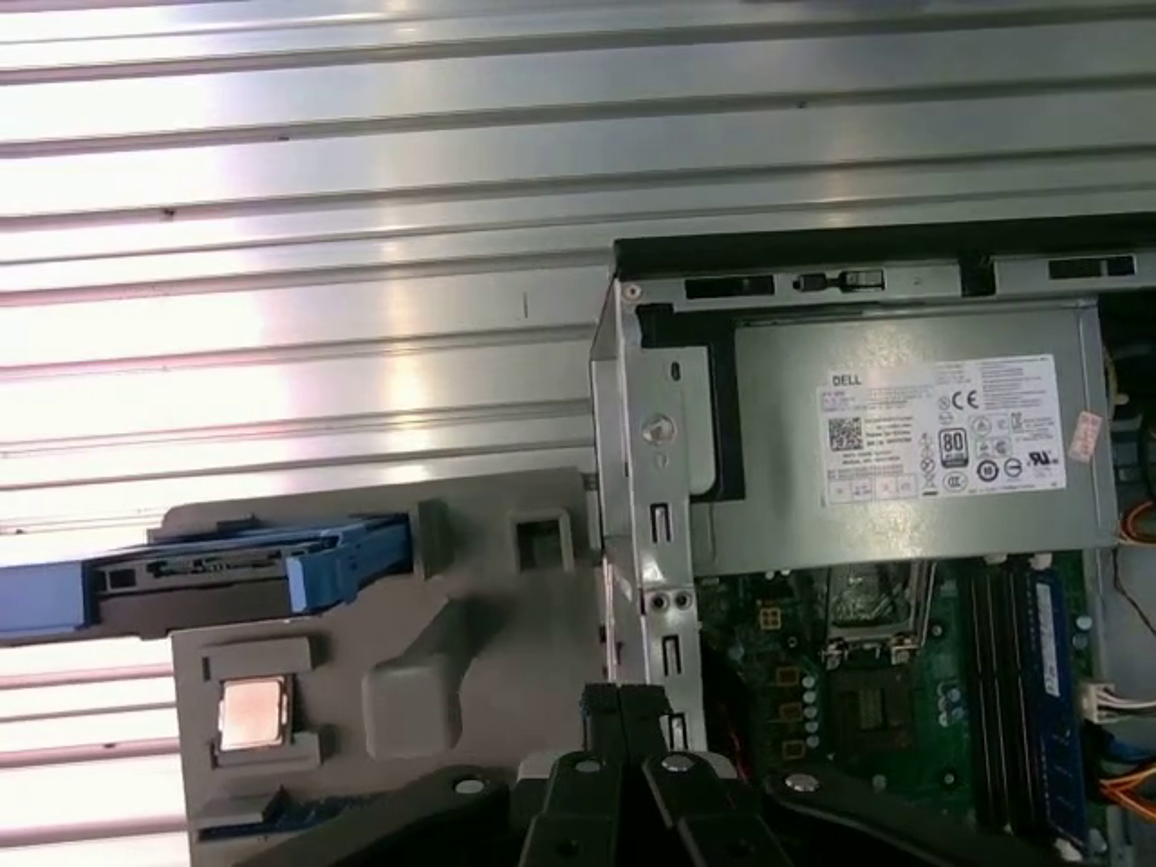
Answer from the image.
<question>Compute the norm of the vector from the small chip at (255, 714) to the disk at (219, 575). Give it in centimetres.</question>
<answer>17.0</answer>
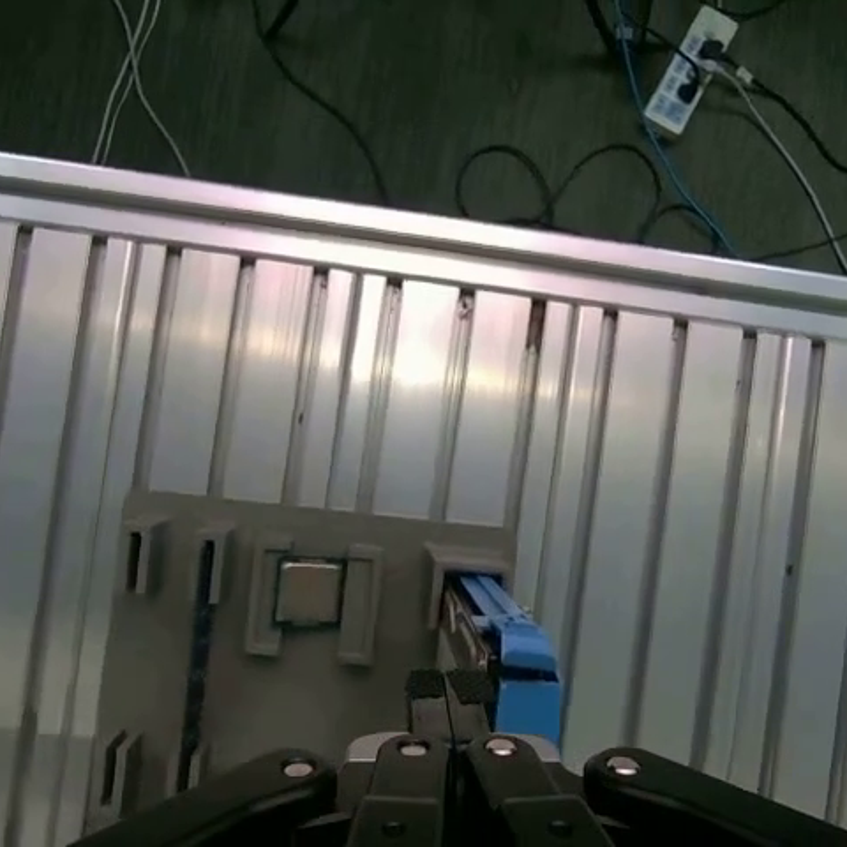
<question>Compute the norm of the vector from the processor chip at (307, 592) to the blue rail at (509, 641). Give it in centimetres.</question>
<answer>16.0</answer>
